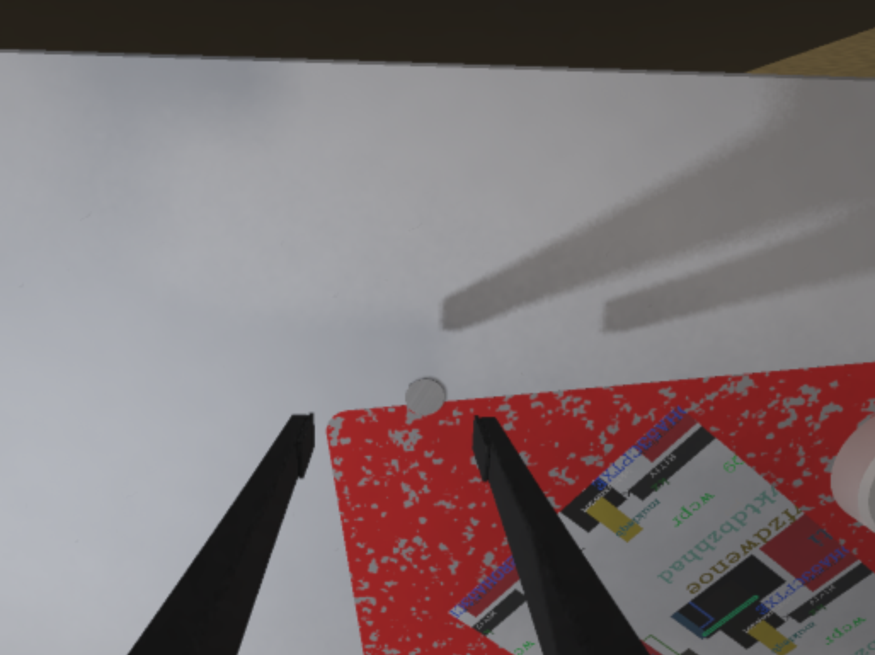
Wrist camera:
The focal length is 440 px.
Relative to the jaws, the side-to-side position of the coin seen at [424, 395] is 1.8 cm to the right.
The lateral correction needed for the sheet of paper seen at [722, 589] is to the right.
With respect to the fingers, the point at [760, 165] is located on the right.
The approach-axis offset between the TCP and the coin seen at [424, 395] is 7.9 cm.
